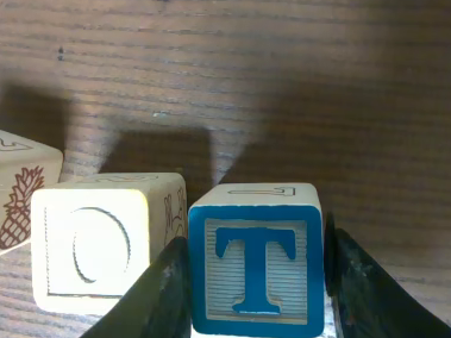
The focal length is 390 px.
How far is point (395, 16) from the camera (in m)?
0.110
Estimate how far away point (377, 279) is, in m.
0.069
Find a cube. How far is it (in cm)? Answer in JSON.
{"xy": [110, 214], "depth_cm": 8.9}
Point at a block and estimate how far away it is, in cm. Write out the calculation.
Position in the image: (256, 220)
Edges: (190, 261), (321, 261)
Size in pixels = 321 − 190 = 131 px
Real size ≈ 2.9 cm
Distance from the camera = focal length × real size ÷ size in pixels = 390 × 2.9 ÷ 131 = 8.6 cm
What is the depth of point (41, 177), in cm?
11.3
